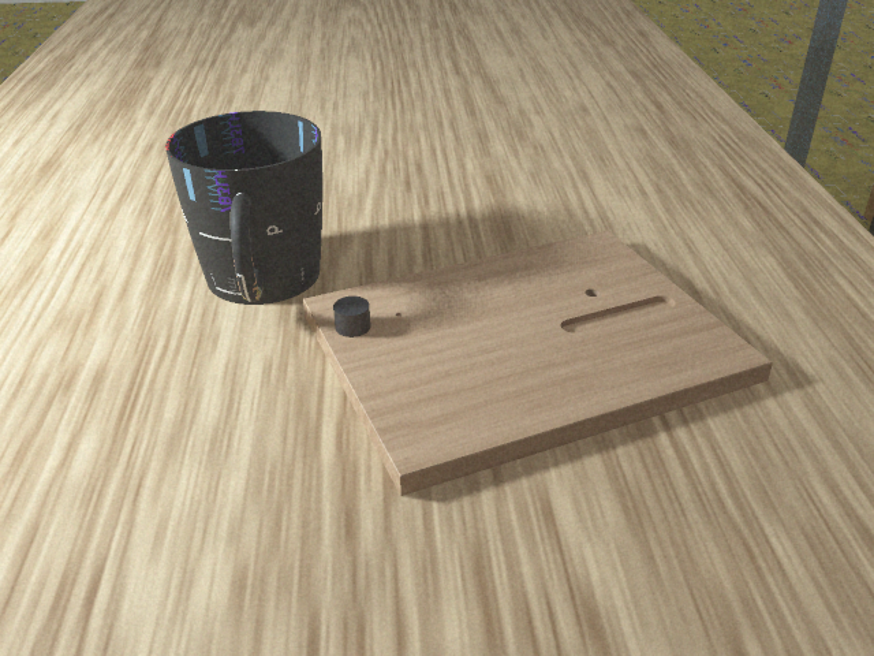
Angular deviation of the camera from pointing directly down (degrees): 55 deg
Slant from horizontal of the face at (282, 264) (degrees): 83 deg
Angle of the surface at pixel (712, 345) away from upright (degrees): 90 deg
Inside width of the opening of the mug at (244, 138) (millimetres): 87 mm
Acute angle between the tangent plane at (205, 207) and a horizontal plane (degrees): 86 deg
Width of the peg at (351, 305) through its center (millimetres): 20 mm
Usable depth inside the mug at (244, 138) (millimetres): 85 mm
